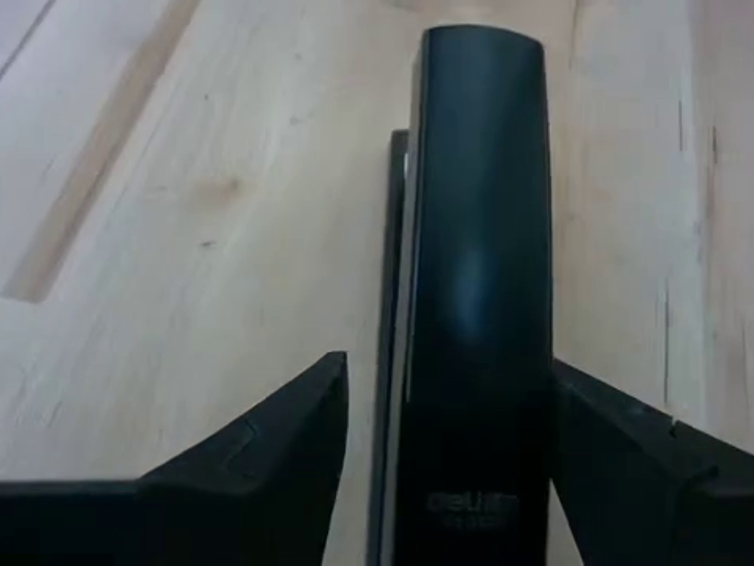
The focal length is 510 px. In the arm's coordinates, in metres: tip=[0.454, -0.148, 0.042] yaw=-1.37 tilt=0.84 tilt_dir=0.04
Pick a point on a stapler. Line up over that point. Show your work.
Stapler: at (478, 283)
Going straight down, the gripper lands at: (442, 377)
Gap right in the picture: about 0.002 m
Gap up in the picture: about 0.012 m
Picture right, in the arm's axes = (cos(yaw), sin(yaw)) = (cos(-1.37), sin(-1.37)) = (0.199, -0.980)
Picture up, in the arm's axes = (-sin(yaw), cos(yaw)) = (0.980, 0.199)
Move = gap right * picture right + gap up * picture up = 0.002 * (0.199, -0.980) + 0.012 * (0.980, 0.199) = (0.012, 0.000) m
New position = tip + move = (0.454, -0.148) + (0.012, 0.000) = (0.466, -0.148) m
Distance to move = sqrt(0.012^2 + 0.000^2) = 0.012 m
Lined up before the move (within 0.02 m)? 0.012 < 0.02, so yes
